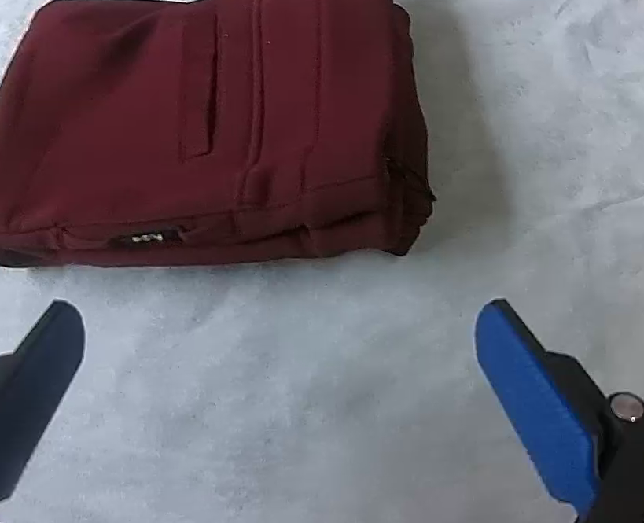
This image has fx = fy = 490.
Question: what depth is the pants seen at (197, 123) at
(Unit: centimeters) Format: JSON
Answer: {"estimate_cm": 24.0}

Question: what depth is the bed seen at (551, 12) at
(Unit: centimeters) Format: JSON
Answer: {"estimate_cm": 30.1}

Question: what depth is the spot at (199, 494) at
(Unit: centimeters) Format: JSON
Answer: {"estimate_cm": 25.5}

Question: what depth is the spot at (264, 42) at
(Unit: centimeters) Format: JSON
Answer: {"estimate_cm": 24.9}

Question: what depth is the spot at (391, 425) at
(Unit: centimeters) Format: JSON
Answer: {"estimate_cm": 25.6}

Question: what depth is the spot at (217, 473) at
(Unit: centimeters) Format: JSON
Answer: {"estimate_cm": 25.7}

